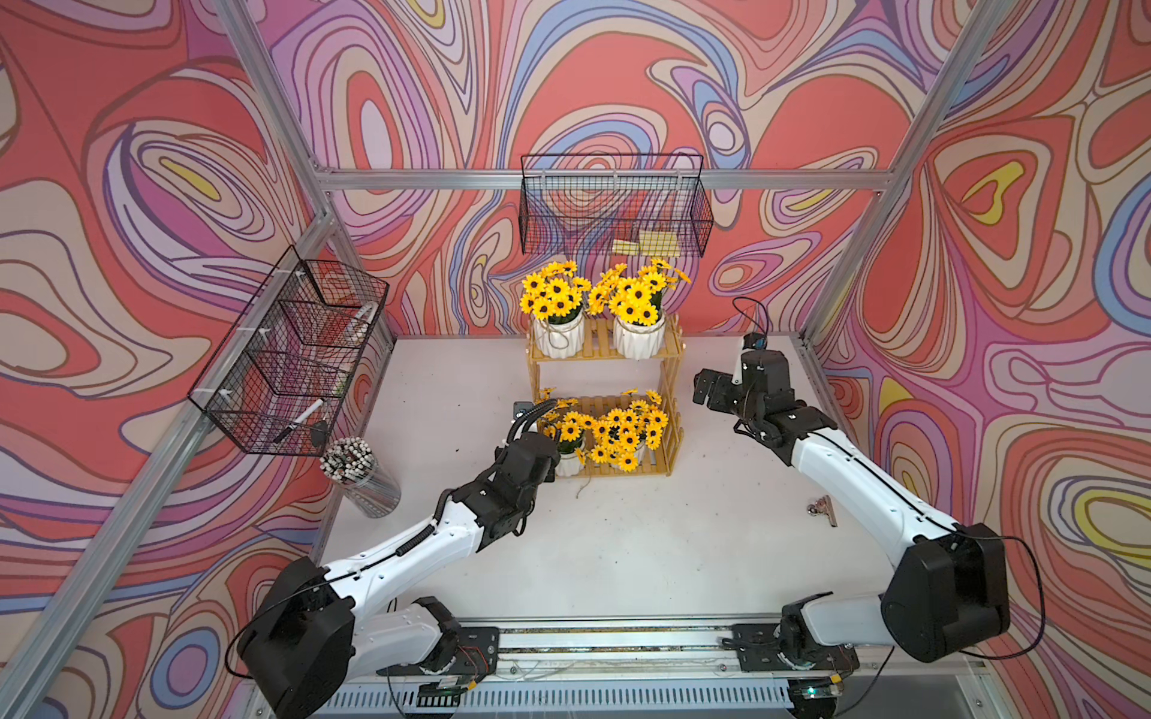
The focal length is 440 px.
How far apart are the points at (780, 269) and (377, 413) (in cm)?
107.4
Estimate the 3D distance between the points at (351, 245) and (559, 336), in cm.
61.1
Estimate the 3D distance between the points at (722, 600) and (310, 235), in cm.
106.9
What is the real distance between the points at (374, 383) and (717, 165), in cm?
99.0
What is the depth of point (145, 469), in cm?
55.4
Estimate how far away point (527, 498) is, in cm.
64.5
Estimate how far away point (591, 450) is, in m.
0.84
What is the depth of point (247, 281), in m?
0.74
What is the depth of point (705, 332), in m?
1.27
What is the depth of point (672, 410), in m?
0.89
